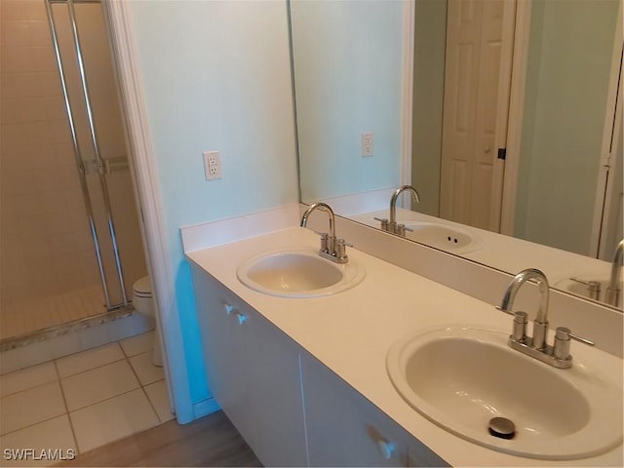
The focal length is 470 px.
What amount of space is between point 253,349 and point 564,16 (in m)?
1.24

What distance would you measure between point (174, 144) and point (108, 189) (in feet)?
5.09

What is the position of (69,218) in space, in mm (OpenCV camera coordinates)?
(-1672, -104, 3260)

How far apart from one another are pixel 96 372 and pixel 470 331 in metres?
2.07

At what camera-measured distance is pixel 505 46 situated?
1253 millimetres

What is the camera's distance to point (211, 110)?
6.00 feet

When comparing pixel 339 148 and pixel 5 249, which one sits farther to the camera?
pixel 5 249

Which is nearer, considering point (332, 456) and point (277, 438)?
point (332, 456)

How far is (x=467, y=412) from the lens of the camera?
1089 mm

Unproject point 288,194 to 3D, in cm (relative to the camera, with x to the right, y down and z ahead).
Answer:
(-11, -18, 212)

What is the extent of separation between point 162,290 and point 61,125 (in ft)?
6.03

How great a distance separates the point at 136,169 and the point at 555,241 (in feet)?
4.60

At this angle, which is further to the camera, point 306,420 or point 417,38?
point 417,38

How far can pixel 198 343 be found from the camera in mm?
2035

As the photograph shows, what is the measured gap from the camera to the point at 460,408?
1106 millimetres

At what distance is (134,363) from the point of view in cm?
254

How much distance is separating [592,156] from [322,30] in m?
1.25

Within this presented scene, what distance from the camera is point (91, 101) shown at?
292 cm

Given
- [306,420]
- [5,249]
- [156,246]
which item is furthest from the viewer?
[5,249]

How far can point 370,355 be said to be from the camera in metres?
1.09

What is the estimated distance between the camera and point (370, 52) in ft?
6.13

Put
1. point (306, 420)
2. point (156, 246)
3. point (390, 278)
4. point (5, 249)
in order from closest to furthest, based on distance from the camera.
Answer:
point (306, 420) → point (390, 278) → point (156, 246) → point (5, 249)

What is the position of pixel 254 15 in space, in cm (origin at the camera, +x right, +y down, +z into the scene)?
(-22, -86, 185)
